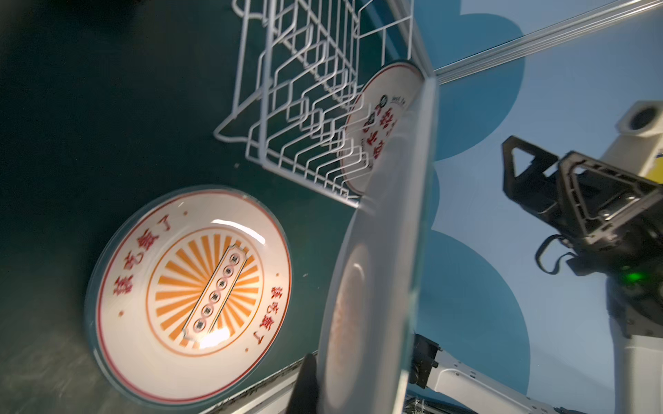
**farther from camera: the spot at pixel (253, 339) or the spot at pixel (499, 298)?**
the spot at pixel (499, 298)

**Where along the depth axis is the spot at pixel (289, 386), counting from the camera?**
roughly 344 mm

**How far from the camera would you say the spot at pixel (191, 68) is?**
roughly 231 mm

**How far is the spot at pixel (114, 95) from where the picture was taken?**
roughly 187 mm

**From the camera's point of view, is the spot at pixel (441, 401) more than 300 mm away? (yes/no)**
yes

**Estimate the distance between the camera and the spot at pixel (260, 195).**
roughly 306 mm

